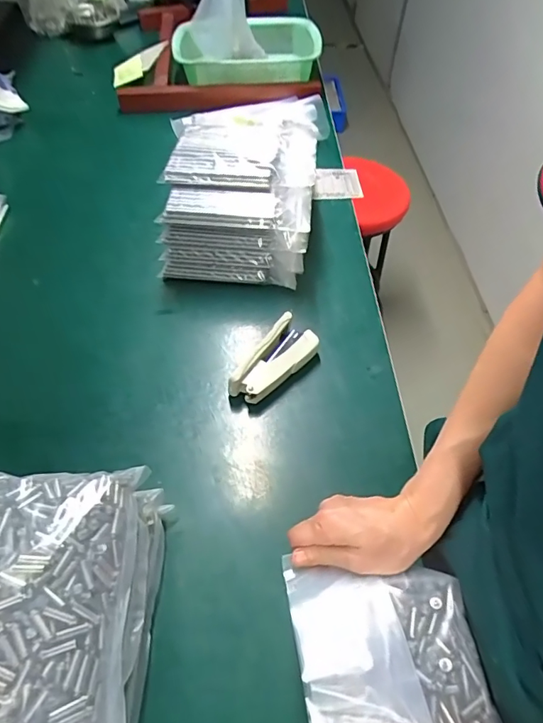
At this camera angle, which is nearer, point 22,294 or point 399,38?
point 22,294

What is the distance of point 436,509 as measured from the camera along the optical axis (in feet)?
1.141

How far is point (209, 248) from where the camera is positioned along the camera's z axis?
0.636 m

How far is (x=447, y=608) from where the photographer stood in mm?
333

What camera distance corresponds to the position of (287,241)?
608 mm

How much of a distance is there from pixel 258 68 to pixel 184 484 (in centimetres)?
86.1

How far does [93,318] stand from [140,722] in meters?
0.438

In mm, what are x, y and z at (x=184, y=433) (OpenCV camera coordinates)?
(-94, 78, 521)

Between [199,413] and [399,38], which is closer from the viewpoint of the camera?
[199,413]

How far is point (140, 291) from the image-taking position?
2.182 feet

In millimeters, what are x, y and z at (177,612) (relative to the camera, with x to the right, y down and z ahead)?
(-81, 214, 410)

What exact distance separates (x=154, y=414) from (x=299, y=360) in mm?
177

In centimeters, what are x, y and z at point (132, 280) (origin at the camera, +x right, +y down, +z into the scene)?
(-19.4, -11.3, 66.9)

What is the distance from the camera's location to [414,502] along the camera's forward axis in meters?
0.358

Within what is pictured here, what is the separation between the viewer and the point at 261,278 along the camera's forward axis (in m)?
0.657

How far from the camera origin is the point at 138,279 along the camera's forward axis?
2.199ft

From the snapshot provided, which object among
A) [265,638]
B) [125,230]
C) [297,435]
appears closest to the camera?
[265,638]

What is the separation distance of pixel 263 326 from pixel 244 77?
64.8 centimetres

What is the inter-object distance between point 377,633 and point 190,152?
23.06 inches

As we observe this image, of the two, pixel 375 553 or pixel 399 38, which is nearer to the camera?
pixel 375 553

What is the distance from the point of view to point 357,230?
731 mm

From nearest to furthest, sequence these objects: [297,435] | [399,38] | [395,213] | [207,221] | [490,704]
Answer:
[490,704], [297,435], [207,221], [395,213], [399,38]

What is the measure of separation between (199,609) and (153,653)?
47 millimetres
